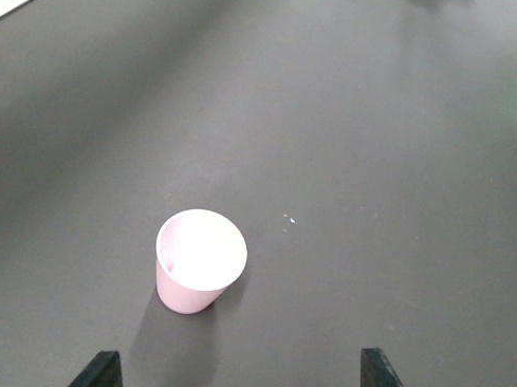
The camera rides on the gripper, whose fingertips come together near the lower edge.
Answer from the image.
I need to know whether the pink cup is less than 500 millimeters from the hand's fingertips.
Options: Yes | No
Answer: Yes
